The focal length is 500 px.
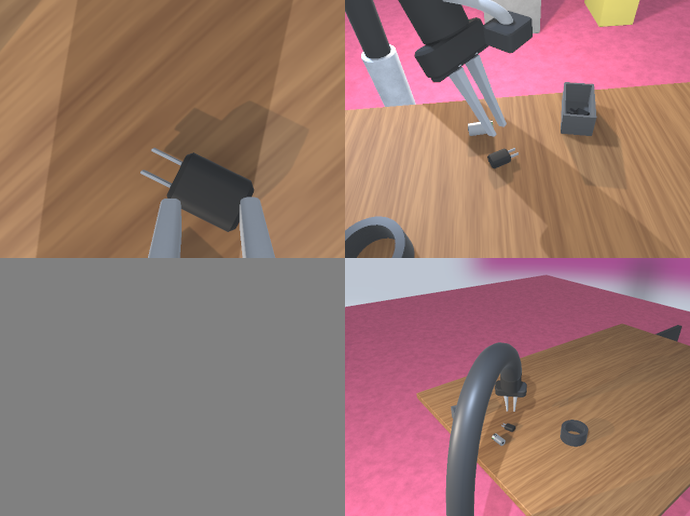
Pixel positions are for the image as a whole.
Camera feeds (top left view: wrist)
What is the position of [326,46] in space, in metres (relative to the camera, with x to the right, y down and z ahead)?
(0.082, -0.044, 0.259)

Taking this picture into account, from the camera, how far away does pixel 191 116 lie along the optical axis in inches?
10.52

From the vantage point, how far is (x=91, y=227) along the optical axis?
27.5 centimetres

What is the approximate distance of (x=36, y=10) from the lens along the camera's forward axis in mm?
274

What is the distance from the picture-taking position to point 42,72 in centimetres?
27.5

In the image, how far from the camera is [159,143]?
269 millimetres

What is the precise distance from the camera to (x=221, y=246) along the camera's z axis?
0.879 ft

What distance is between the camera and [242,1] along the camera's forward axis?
10.32 inches

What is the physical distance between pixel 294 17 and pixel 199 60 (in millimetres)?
56

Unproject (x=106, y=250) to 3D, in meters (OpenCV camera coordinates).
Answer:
(-0.035, 0.065, 0.274)

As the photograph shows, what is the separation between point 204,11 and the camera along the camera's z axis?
0.868ft
